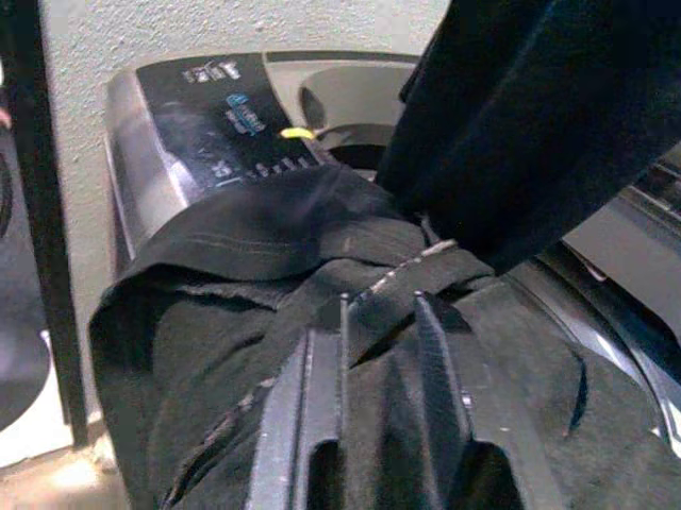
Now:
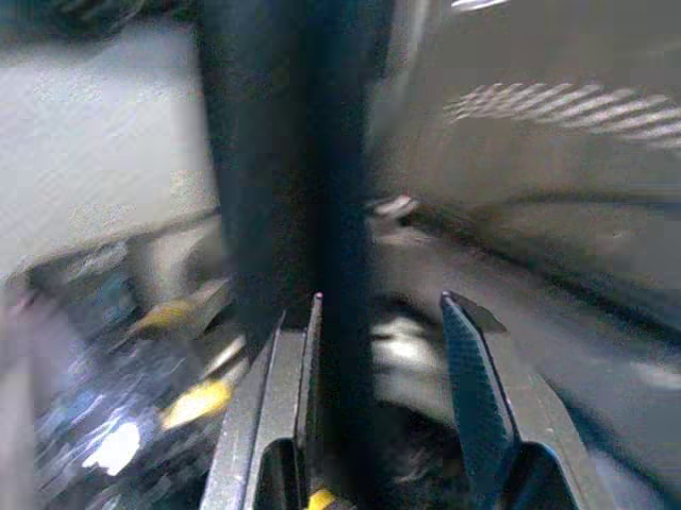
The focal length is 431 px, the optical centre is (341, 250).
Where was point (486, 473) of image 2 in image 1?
on the gripper
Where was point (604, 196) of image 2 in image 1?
out of view
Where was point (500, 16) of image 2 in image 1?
out of view
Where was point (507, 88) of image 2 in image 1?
out of view
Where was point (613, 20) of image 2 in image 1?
out of view
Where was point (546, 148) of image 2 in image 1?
out of view
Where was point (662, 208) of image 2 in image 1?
out of view
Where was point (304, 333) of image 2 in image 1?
on the gripper
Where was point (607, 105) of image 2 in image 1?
out of view
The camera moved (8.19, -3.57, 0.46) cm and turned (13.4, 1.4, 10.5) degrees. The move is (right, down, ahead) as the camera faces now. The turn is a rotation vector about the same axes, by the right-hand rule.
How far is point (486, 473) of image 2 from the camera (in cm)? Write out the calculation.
In image 1: it moves with the camera, so can't triangulate
Estimated depth ~ 7.8 cm
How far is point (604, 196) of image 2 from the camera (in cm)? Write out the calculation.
In image 1: out of view, so can't triangulate
Estimated depth ~ 34.4 cm
